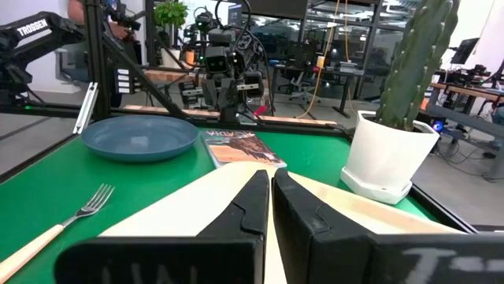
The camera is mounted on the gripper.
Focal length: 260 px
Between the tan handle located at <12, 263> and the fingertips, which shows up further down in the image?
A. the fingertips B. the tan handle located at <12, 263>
B
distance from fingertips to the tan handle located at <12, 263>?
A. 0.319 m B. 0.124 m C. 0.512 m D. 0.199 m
A
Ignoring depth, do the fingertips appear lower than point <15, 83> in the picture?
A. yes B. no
A
